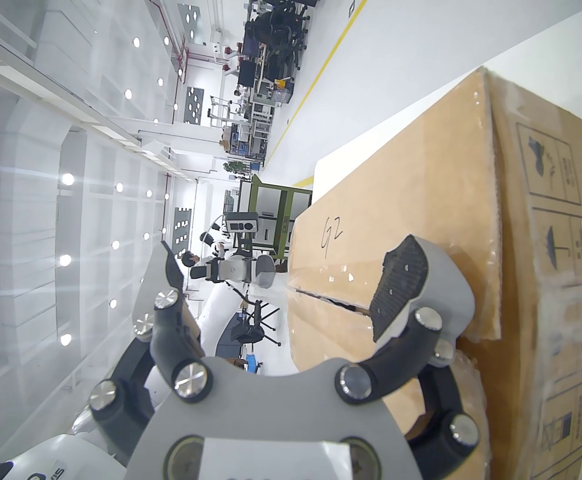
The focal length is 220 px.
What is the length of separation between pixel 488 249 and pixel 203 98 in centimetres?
736.4

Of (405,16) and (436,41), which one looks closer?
(436,41)

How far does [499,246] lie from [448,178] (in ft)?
0.117

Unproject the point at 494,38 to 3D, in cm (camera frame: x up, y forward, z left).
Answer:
(78.8, 73.6, -85.5)

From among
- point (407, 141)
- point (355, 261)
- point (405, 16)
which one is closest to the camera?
point (407, 141)

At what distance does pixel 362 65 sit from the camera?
174.2cm

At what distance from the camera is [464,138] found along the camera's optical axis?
85mm

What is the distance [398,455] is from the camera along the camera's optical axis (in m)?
0.041

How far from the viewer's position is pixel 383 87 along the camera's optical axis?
145.4cm

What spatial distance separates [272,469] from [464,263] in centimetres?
9.3

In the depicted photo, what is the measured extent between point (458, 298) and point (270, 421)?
0.070 metres

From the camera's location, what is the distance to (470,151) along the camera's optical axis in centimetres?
8.3

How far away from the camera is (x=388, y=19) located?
143.8 cm

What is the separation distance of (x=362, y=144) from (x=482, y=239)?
46.3 centimetres

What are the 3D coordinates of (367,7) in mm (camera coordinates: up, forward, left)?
(2023, 1746, -747)

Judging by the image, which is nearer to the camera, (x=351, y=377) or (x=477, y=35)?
(x=351, y=377)

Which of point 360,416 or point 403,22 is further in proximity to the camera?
point 403,22

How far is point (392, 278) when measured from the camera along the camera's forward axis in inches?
3.38

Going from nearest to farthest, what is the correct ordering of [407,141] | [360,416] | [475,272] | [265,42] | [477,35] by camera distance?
[360,416], [475,272], [407,141], [477,35], [265,42]

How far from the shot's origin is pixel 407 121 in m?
0.345

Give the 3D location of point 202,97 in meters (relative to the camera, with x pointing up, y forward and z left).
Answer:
(3.830, 5.909, 2.294)

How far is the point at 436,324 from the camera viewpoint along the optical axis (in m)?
0.064
